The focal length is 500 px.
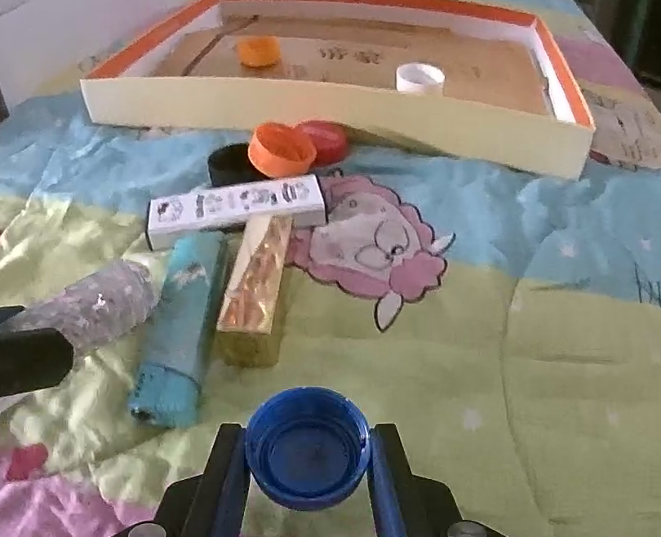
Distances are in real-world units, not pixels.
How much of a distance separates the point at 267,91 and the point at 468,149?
0.362ft

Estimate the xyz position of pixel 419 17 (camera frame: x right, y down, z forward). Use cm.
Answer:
(8.2, -22.9, 41.3)

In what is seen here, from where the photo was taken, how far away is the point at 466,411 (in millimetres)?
154

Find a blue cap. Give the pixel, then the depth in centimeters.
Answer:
(309,456), 11.0 centimeters

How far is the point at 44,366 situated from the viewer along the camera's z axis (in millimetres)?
130

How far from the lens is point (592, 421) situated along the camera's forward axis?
14.9cm

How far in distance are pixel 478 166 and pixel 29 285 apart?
8.83 inches

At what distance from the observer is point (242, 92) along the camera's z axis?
0.259 m

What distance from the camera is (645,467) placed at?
13.5cm

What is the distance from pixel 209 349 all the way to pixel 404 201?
11.4 cm

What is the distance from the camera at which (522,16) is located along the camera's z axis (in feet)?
1.267

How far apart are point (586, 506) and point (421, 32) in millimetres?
389

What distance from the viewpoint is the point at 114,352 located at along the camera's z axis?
169 millimetres

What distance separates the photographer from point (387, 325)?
0.179 m

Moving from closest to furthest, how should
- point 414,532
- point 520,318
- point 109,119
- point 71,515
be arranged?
point 414,532 < point 71,515 < point 520,318 < point 109,119

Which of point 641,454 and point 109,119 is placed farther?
point 109,119

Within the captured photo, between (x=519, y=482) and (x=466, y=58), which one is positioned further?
(x=466, y=58)

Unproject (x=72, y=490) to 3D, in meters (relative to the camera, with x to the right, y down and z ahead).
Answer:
(-0.081, 0.068, 0.132)
